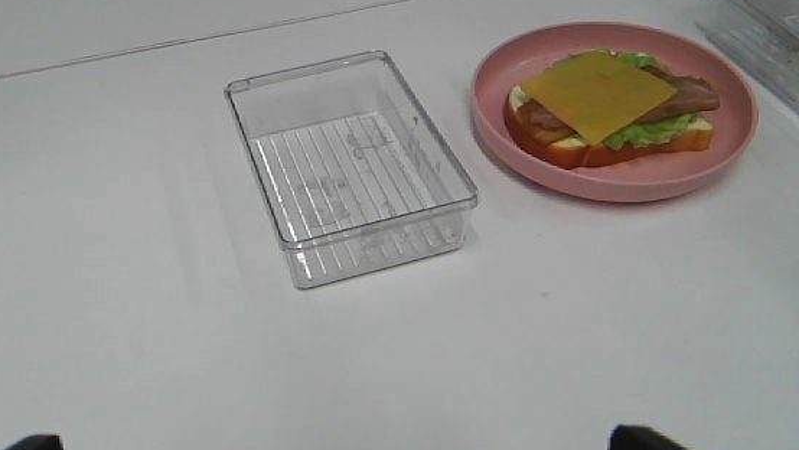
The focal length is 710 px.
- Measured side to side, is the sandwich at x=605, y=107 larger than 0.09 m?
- Yes.
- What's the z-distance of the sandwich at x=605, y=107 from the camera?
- About 0.534 m.
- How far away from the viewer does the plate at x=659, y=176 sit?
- About 0.522 m.
